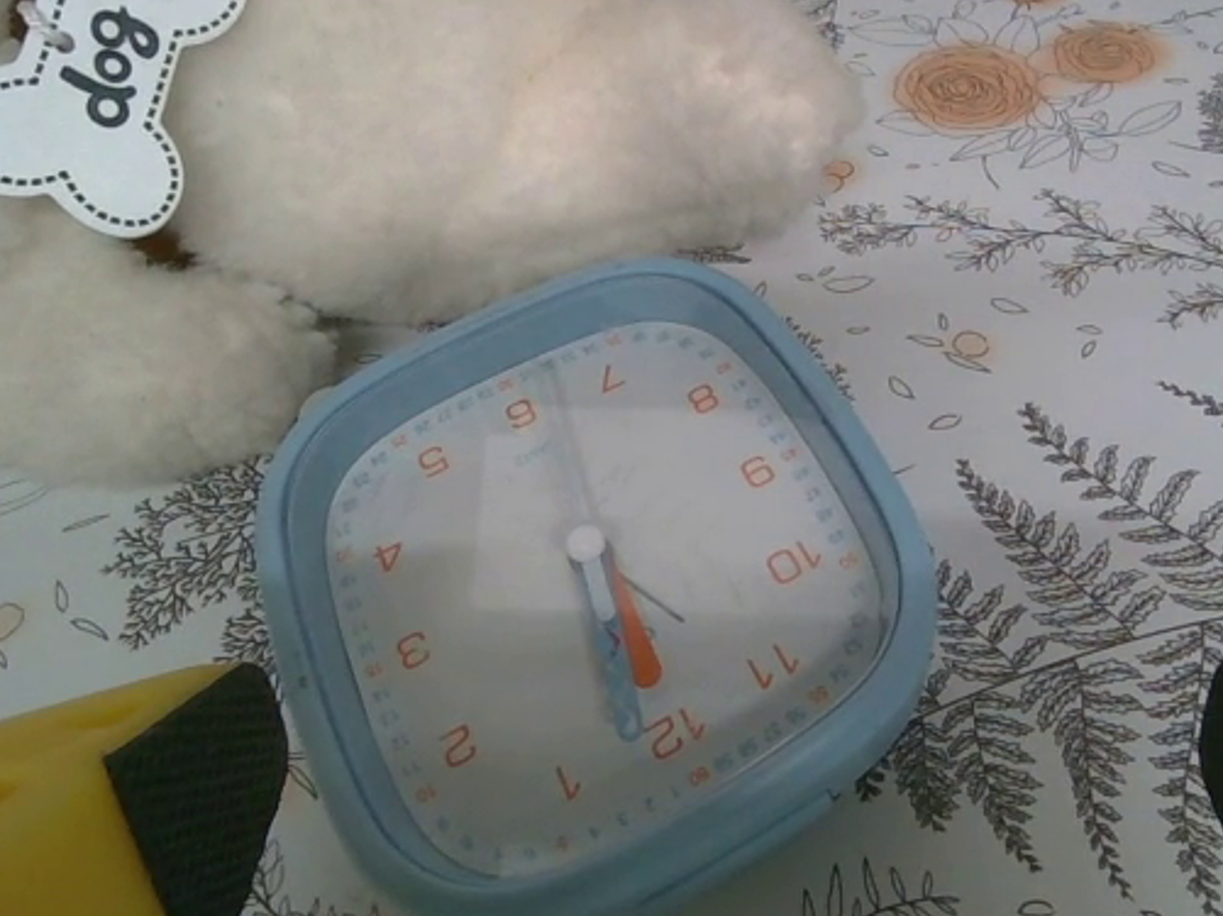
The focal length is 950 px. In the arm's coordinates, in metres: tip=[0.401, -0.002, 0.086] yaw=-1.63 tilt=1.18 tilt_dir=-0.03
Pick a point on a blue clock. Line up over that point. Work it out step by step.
Blue clock: at (594, 589)
Where the gripper would land: (763, 811)
Error right in the picture ≈ -0.024 m
Error up in the picture ≈ 0.033 m
Picture right, in the arm's axes = (cos(yaw), sin(yaw)) = (cos(-1.63), sin(-1.63)) = (-0.059, -0.998)
Picture up, in the arm's axes = (-sin(yaw), cos(yaw)) = (0.998, -0.059)
Move = error right * picture right + error up * picture up = -0.024 * (-0.059, -0.998) + 0.033 * (0.998, -0.059) = (0.034, 0.022) m
New position = tip + move = (0.401, -0.002) + (0.034, 0.022) = (0.435, 0.020) m
Distance to move = sqrt(0.034^2 + 0.022^2) = 0.040 m
Lined up before the move (within 0.02 m)? 0.040 >= 0.02, so no
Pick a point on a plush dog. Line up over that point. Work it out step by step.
Plush dog: at (372, 62)
Where the gripper would land: (763, 811)
Error right in the picture ≈ -0.058 m
Error up in the picture ≈ 0.107 m
Picture right, in the arm's axes = (cos(yaw), sin(yaw)) = (cos(-1.63), sin(-1.63)) = (-0.059, -0.998)
Picture up, in the arm's axes = (-sin(yaw), cos(yaw)) = (0.998, -0.059)
Move = error right * picture right + error up * picture up = -0.058 * (-0.059, -0.998) + 0.107 * (0.998, -0.059) = (0.110, 0.052) m
New position = tip + move = (0.401, -0.002) + (0.110, 0.052) = (0.511, 0.050) m
Distance to move = sqrt(0.110^2 + 0.052^2) = 0.122 m
Lined up before the move (within 0.02 m)? 0.122 >= 0.02, so no
